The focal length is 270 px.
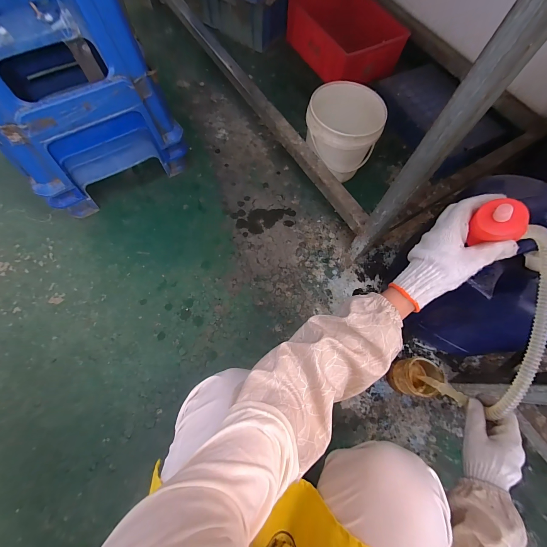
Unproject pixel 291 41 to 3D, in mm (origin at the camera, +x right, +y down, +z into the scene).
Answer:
(80, -1004, 1155)

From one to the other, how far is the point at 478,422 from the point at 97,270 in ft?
2.98

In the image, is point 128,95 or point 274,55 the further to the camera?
point 274,55

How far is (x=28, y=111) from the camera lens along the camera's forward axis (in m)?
0.54

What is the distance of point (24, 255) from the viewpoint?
0.75 meters

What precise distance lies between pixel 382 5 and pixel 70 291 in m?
1.46

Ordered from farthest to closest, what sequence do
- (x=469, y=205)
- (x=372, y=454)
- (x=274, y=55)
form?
(x=274, y=55) > (x=372, y=454) > (x=469, y=205)

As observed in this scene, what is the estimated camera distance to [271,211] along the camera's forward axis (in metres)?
0.85

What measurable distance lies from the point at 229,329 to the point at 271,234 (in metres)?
0.31

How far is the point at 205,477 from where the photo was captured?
0.20 m

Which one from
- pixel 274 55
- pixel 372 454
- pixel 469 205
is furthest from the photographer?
pixel 274 55

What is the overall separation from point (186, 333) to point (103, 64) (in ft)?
2.09

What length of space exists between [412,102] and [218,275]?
940 millimetres

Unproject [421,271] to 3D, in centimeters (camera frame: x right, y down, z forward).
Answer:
(18.4, -0.3, 33.1)

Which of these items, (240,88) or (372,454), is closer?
(372,454)

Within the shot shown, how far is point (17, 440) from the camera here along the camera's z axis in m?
0.60

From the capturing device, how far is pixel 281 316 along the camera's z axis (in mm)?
730

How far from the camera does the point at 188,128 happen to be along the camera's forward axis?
95.7 centimetres

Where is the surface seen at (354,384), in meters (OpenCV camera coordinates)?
(0.106, 0.145, 0.348)

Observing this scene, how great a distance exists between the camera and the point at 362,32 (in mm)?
1074

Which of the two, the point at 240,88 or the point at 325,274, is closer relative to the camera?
the point at 325,274

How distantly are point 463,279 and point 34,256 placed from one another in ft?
3.30

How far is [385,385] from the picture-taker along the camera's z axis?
0.68 metres
